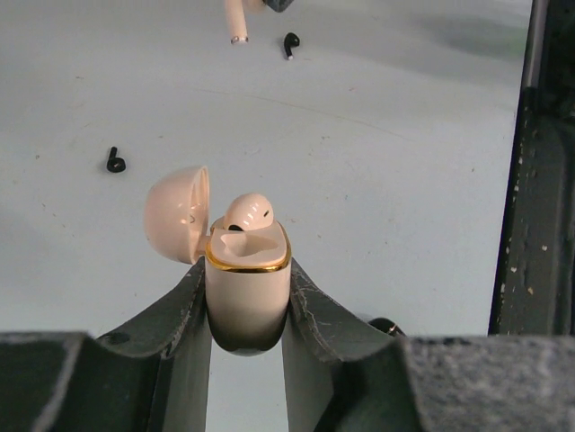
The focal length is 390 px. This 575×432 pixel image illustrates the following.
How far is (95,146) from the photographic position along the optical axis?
38.1 centimetres

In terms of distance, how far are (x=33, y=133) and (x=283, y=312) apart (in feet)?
1.319

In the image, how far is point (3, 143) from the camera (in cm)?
37.6

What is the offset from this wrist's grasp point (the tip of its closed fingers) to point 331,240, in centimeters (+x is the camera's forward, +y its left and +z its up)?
(21.1, -5.4, -0.3)

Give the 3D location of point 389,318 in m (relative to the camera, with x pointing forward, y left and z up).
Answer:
(0.337, -0.086, -0.087)

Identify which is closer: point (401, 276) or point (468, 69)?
point (401, 276)

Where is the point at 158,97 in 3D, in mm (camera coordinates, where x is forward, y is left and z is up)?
(408, 140, 128)

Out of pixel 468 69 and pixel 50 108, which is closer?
pixel 50 108

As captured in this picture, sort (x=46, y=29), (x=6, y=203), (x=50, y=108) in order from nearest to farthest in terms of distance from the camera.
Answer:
(x=6, y=203)
(x=50, y=108)
(x=46, y=29)

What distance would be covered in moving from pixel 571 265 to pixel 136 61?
481 millimetres

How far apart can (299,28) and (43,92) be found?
30.0 centimetres

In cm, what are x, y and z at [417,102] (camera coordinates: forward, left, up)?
(42.7, -13.8, 12.2)

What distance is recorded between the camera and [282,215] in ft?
1.201

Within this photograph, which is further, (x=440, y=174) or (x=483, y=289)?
(x=440, y=174)

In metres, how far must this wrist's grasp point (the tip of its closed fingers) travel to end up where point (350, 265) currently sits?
0.217

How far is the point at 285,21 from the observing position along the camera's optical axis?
461 millimetres

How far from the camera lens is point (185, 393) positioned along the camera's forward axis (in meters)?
0.080

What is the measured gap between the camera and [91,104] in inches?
15.74

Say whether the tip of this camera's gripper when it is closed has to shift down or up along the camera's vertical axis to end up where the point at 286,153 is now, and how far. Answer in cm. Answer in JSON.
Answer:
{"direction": "up", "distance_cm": 8.2}

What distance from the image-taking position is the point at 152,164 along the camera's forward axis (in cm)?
37.7

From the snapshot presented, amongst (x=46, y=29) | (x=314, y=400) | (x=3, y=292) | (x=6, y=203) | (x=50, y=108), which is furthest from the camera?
(x=46, y=29)

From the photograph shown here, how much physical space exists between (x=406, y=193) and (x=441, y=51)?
0.192 metres

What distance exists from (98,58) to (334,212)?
0.319 metres

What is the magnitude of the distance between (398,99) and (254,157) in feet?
0.558

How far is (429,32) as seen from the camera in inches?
18.34

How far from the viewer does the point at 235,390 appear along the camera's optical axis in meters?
0.306

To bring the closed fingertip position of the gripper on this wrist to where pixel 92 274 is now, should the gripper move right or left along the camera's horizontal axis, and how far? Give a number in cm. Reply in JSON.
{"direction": "left", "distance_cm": 16.1}
